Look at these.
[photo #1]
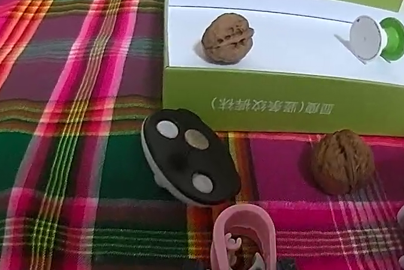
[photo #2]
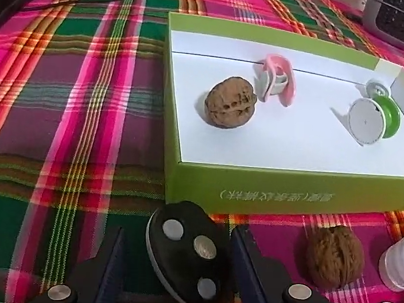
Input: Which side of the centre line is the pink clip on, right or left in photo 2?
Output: Right.
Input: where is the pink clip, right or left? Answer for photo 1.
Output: Right.
